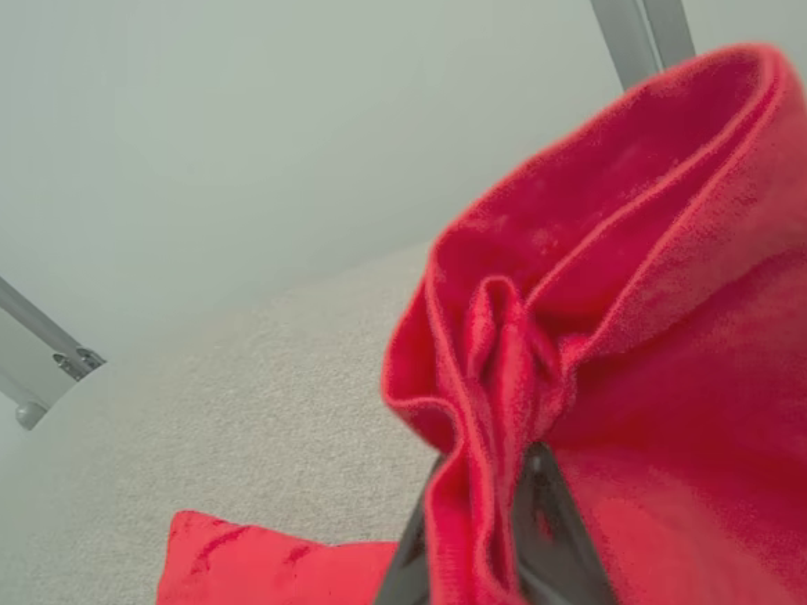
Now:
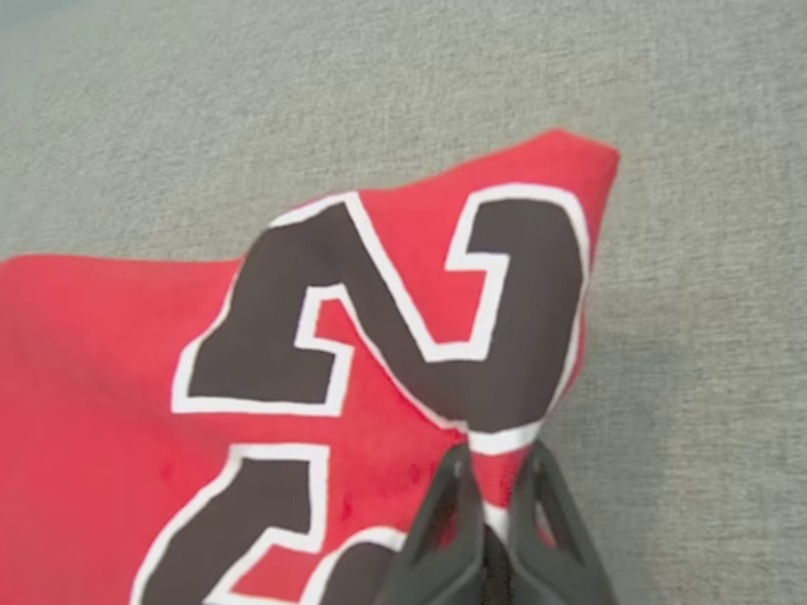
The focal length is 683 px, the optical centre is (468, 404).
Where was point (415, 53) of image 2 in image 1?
hidden
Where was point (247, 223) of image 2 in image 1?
hidden
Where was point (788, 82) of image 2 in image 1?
out of view
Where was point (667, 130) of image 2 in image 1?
out of view
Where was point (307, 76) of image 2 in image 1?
hidden
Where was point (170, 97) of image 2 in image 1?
hidden
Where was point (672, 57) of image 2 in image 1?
out of view
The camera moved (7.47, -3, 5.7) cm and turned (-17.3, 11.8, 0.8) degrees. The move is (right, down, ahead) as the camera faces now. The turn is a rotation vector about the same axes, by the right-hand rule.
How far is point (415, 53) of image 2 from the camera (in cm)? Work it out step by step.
Match in image 1: hidden, so can't triangulate
Depth ≈ 22.4 cm
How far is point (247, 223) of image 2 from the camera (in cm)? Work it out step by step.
Match in image 1: hidden, so can't triangulate
Depth ≈ 21.4 cm
